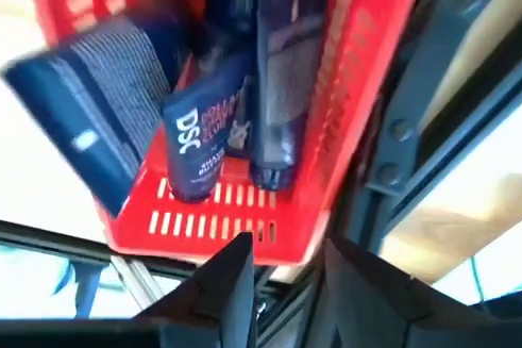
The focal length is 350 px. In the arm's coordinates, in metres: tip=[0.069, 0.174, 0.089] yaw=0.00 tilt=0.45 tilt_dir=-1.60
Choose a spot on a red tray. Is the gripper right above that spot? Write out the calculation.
Red tray: at (348, 97)
Spot straight below the gripper: (286, 119)
Gap right in the picture ≈ 0.020 m
Gap up in the picture ≈ 0.023 m
Picture right, in the arm's axes = (cos(yaw), sin(yaw)) = (cos(0.00), sin(0.00)) = (1.000, 0.000)
Picture up, in the arm's axes = (-sin(yaw), cos(yaw)) = (0.000, 1.000)
Move = gap right × picture right + gap up × picture up = 0.020 × (1.000, 0.000) + 0.023 × (0.000, 1.000) = (0.020, 0.023) m
Target = tip + move = (0.069, 0.174) + (0.020, 0.023) = (0.089, 0.197) m
Length of the move = √(0.020² + 0.023²) = 0.030 m
Lined up (within 0.02 m)? 0.030 ≥ 0.02, so no
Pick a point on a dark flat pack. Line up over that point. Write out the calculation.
Dark flat pack: at (94, 106)
Spot straight below the gripper: (286, 119)
Gap right in the picture ≈ -0.051 m
Gap up in the picture ≈ 0.046 m
Picture right, in the arm's axes = (cos(yaw), sin(yaw)) = (cos(0.00), sin(0.00)) = (1.000, 0.000)
Picture up, in the arm's axes = (-sin(yaw), cos(yaw)) = (0.000, 1.000)
Move = gap right × picture right + gap up × picture up = -0.051 × (1.000, 0.000) + 0.046 × (0.000, 1.000) = (-0.051, 0.046) m
Target = tip + move = (0.069, 0.174) + (-0.051, 0.046) = (0.018, 0.220) m
Length of the move = √((-0.051)² + 0.046²) = 0.069 m
Lined up to begin with (within 0.02 m)? 0.069 ≥ 0.02, so no
